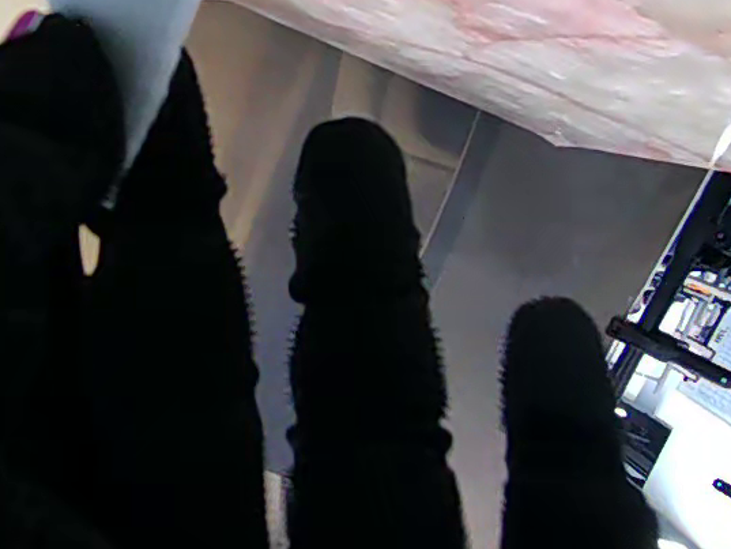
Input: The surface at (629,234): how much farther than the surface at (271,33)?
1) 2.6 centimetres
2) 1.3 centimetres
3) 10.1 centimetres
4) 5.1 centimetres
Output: 3
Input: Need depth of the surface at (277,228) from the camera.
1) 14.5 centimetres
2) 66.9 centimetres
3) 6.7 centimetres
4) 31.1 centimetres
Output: 2
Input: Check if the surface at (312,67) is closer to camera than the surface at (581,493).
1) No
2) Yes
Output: 1
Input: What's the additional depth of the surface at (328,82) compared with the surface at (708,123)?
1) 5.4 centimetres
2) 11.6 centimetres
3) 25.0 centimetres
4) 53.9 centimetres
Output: 3
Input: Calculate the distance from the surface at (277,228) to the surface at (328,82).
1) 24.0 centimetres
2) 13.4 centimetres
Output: 2
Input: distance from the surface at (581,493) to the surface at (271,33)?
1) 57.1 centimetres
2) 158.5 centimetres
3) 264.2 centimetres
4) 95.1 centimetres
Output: 1
